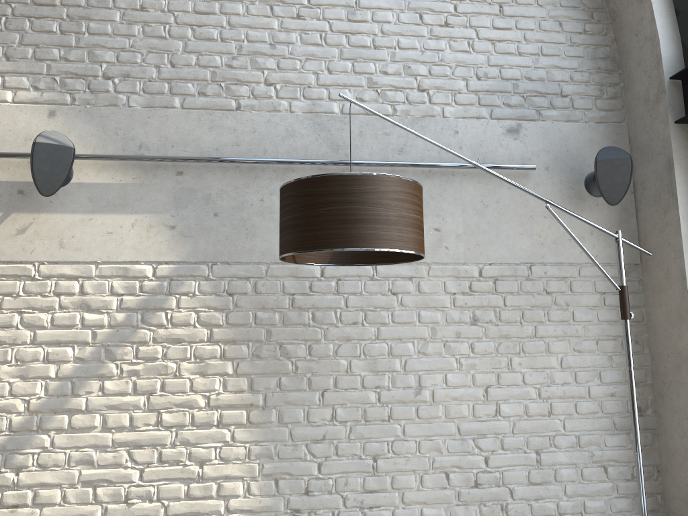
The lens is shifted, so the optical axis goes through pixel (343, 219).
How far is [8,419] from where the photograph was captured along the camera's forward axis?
2.69 meters

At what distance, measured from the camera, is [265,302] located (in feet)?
9.57

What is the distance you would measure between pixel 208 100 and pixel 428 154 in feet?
3.88

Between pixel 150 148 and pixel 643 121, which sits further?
pixel 643 121

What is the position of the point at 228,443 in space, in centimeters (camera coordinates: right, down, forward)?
(-54, 105, 279)

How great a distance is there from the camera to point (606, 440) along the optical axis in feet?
9.86

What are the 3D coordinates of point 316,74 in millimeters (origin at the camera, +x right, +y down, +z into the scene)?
(-149, -773, 3168)

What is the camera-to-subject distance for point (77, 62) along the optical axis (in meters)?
3.02

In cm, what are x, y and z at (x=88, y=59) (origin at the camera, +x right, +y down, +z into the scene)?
(-130, -81, 303)

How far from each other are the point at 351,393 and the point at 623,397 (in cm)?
141

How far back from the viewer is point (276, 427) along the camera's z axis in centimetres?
283

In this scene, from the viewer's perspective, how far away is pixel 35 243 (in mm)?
2834

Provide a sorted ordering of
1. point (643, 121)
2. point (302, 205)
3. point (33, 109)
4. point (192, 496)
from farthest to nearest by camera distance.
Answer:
point (643, 121) > point (33, 109) > point (192, 496) > point (302, 205)

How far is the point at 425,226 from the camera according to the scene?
3082 mm

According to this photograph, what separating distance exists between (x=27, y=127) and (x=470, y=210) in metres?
2.27

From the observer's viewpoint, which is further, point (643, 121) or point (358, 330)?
point (643, 121)

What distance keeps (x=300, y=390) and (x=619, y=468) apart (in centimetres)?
165

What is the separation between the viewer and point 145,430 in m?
2.75

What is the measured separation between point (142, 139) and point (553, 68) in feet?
7.42

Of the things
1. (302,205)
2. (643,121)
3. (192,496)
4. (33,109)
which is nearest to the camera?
(302,205)

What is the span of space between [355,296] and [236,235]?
66 centimetres

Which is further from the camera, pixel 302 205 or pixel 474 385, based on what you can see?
pixel 474 385

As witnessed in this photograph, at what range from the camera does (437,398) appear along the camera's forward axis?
2936 mm
